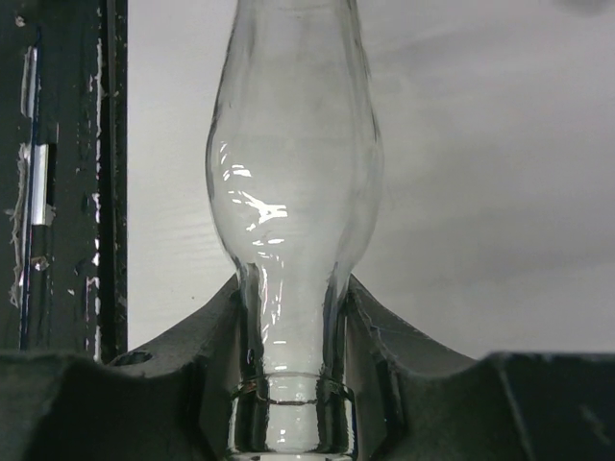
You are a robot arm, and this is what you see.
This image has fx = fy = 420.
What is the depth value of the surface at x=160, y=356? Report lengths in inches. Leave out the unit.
2.9

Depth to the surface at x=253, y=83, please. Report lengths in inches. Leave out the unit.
4.7

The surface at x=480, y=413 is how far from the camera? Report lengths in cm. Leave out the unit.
4.3

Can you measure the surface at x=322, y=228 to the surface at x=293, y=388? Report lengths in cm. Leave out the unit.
4.1

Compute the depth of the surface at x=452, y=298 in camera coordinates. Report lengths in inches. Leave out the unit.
9.9

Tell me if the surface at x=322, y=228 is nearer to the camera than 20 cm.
yes

